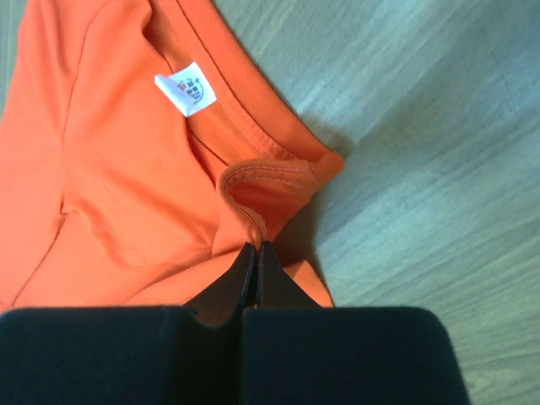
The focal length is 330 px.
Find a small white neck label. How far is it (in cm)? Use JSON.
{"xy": [186, 88], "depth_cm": 18.9}
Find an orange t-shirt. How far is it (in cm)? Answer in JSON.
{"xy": [133, 200], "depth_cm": 26.0}
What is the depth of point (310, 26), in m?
0.155
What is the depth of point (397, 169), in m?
0.169
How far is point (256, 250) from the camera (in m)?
0.135
